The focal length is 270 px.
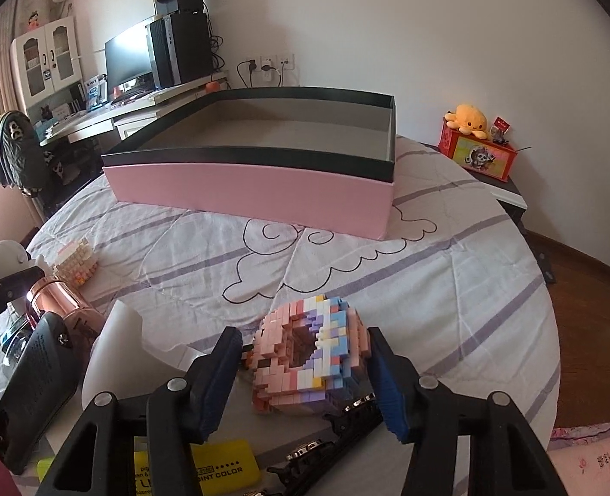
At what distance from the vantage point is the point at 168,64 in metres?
0.86

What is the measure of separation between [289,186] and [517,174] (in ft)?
4.81

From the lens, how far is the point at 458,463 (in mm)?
73

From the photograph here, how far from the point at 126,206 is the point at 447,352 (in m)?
0.30

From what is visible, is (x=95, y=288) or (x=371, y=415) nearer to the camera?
(x=371, y=415)

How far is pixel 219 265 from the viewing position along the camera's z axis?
0.551 ft

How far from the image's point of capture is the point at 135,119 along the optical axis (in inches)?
33.50

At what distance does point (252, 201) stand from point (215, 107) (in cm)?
28.6

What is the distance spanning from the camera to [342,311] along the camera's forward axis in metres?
0.10

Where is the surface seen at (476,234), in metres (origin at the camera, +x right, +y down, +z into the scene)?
(0.139, -0.013, 0.183)

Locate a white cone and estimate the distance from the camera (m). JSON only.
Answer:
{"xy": [120, 351], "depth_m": 0.076}

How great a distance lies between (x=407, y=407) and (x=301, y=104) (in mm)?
383

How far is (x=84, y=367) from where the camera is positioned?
3.96 inches

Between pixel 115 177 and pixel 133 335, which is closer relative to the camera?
pixel 133 335

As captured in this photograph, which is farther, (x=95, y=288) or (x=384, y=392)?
(x=95, y=288)

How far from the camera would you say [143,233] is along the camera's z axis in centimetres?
19.5

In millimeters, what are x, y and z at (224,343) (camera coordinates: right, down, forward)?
(-31, 36, 94)

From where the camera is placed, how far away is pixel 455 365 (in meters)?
0.11
